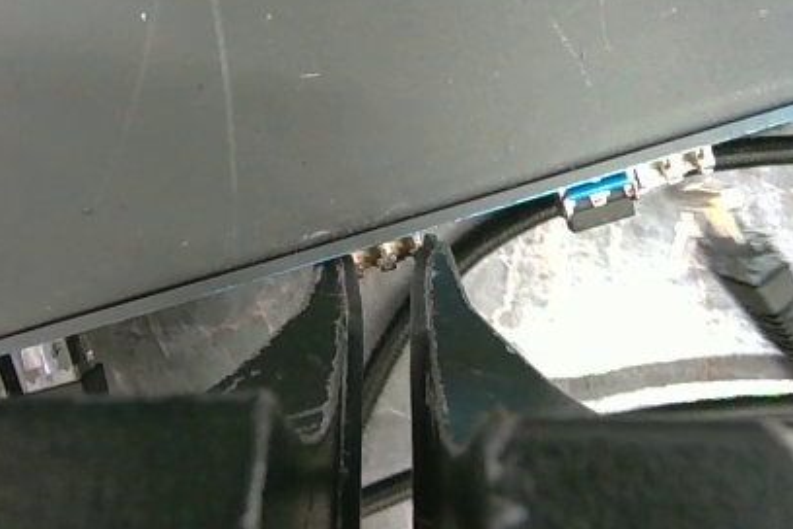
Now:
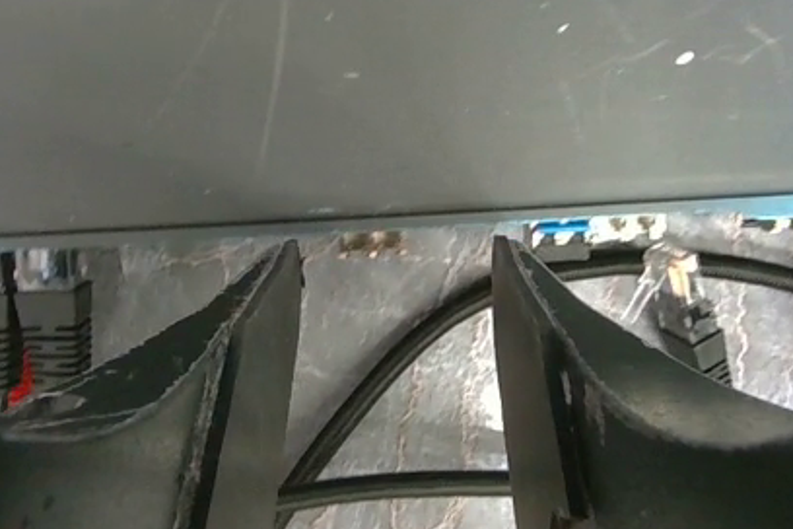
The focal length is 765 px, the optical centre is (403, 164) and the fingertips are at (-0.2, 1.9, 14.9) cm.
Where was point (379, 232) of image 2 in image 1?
[390, 241]
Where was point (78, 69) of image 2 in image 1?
[13, 142]
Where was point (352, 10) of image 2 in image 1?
[293, 1]
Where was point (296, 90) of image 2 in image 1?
[253, 107]
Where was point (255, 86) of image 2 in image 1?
[208, 114]
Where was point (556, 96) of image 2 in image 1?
[550, 39]
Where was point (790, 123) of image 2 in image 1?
out of view
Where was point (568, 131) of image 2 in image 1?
[574, 76]
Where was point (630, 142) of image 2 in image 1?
[649, 71]
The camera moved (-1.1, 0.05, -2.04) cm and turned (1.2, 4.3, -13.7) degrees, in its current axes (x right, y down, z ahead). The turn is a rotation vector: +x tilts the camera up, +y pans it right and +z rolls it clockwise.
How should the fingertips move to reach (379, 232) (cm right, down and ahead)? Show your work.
Match in image 1: (390, 241)
Lens distortion: small
With the camera's turn undone = (390, 241) rotated by (-1.2, -4.3, 13.7) degrees = (313, 245)
Parallax in x = 313 - 379 = -66 px
Pixels from centre = 313 - 403 = -90 px
Depth = (focal length * move right - pixels from centre * move ahead) / parallax = (765 * (-1.1) - (-90) * (-2.04)) / (-66) = (-841.5 - 183.6) / (-66) = -1025.1 / (-66) = 15.5 cm
Right of the camera = (x - centre x) * depth / focal length = (379 - 403) * 15.5 / 765 = -0.5 cm
Down from the camera = (y - centre y) * depth / focal length = (232 - 164) * 15.5 / 765 = 1.4 cm
From the fingertips = (right, down, depth) - fingertips = (-0.5, 1.4, 15.5) - (-0.2, 1.9, 14.9) = (-0.3, -0.5, 0.6) cm
Would closing now pinch that exact spot? maybe
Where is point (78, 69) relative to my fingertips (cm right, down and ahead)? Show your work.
Match in image 1: (13, 142)
Lens distortion: small
With the camera's turn undone = (13, 142) rotated by (-1.2, -4.3, 13.7) degrees = (-46, 55)
Parallax in x = -46 - 78 = -124 px
Pixels from centre = -46 - 403 = -449 px
Depth = (focal length * move right - pixels from centre * move ahead) / parallax = (765 * (-1.1) - (-449) * (-2.04)) / (-124) = (-841.5 - 915.96) / (-124) = -1757.46 / (-124) = 14.2 cm
Right of the camera = (x - centre x) * depth / focal length = (78 - 403) * 14.2 / 765 = -6.0 cm
Down from the camera = (y - centre y) * depth / focal length = (69 - 164) * 14.2 / 765 = -1.8 cm
From the fingertips = (right, down, depth) - fingertips = (-6.0, -1.8, 14.2) - (-0.2, 1.9, 14.9) = (-5.8, -3.7, -0.7) cm
Would closing now pinch that exact spot? no
